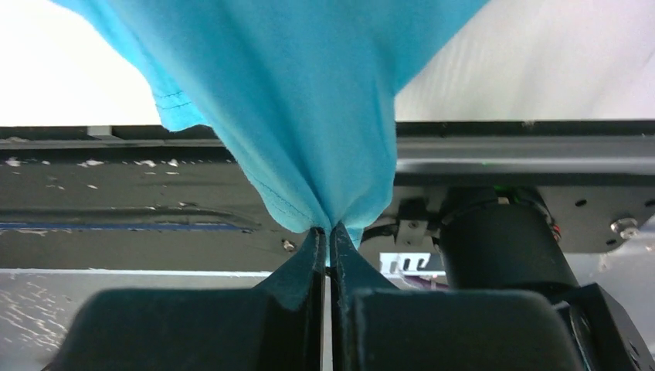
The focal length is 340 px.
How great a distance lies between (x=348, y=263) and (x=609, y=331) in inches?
3.77

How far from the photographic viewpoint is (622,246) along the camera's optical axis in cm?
25.0

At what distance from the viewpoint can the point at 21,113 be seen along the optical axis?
0.177 m

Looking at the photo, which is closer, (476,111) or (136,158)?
(476,111)

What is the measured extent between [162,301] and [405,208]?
19.7 cm

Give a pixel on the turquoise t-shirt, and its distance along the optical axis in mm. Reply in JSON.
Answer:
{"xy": [309, 93], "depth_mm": 140}

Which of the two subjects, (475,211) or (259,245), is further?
(259,245)

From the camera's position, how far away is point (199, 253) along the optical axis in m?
0.268

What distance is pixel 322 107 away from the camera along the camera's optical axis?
0.143 m

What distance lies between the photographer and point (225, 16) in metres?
0.129

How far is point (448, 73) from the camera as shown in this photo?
15.7cm

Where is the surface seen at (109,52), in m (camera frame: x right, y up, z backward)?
(-0.102, 0.063, -0.152)

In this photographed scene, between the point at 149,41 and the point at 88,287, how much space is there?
0.289 metres

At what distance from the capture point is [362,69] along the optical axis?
0.145 m

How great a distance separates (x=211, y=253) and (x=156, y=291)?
0.249m

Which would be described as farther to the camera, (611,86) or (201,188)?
(201,188)

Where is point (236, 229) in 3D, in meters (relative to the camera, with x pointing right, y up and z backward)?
(-0.068, -0.029, -0.243)

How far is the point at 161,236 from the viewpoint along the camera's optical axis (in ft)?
0.824
